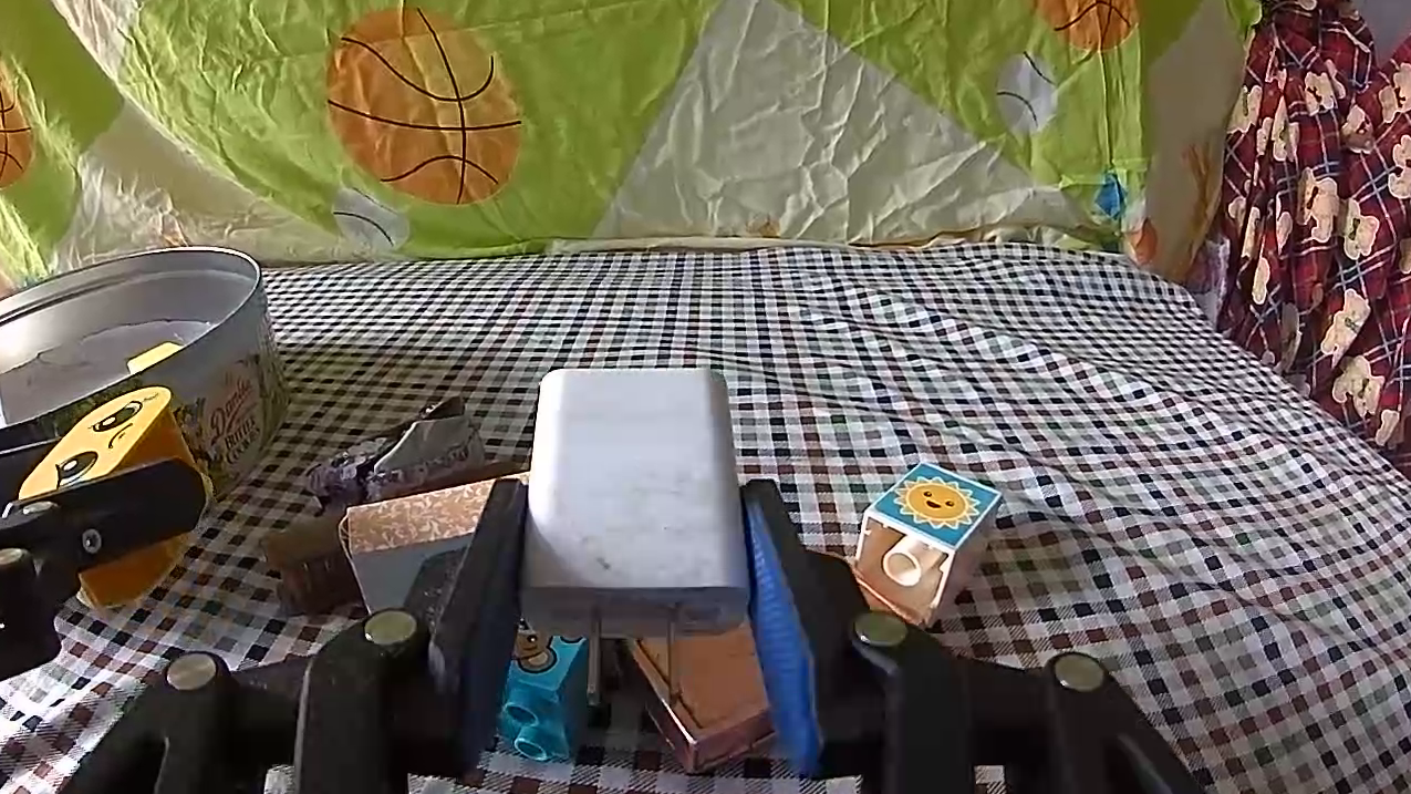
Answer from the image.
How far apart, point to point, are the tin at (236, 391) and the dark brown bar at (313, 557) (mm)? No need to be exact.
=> About 112 mm.
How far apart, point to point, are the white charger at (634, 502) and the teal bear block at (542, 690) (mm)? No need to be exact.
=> About 60 mm.
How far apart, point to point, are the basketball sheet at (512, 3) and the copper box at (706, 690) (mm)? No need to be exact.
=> About 462 mm.
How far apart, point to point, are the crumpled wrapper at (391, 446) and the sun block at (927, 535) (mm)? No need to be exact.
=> About 177 mm.
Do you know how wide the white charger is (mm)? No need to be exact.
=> About 36 mm.
